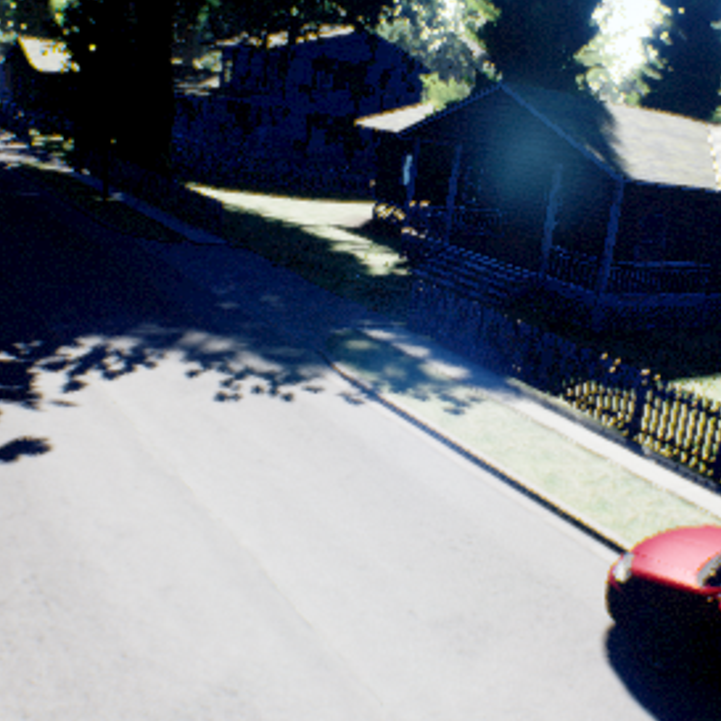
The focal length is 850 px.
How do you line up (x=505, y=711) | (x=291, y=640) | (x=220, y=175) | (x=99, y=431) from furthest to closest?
(x=220, y=175) → (x=99, y=431) → (x=291, y=640) → (x=505, y=711)

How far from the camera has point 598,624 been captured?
9499 millimetres

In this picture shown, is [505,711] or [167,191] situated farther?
[167,191]

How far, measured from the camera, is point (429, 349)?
19.3m

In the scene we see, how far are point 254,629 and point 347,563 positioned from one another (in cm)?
163

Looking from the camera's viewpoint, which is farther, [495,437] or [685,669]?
[495,437]

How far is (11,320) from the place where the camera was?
59.9 feet

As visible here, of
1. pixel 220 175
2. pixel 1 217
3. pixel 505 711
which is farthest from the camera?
pixel 220 175

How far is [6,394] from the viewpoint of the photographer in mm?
14412

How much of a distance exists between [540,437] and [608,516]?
2.92m

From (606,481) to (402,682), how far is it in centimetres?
590

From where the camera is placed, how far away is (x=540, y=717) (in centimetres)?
800

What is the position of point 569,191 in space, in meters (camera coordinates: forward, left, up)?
(30.49, -7.89, 6.37)

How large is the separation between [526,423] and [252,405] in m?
4.83

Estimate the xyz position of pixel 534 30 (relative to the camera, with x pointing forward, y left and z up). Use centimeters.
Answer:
(3343, -730, 1382)

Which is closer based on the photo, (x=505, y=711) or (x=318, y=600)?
(x=505, y=711)

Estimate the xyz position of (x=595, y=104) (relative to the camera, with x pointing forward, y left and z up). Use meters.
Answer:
(26.93, -7.95, 8.65)

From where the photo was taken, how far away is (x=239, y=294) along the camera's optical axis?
22.6m

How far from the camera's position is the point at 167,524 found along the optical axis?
10.9m

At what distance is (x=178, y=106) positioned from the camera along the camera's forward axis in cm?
6689

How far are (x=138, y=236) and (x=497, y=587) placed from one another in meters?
21.7

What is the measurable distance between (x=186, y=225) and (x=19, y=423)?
19464 mm

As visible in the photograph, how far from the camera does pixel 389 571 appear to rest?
10.2m
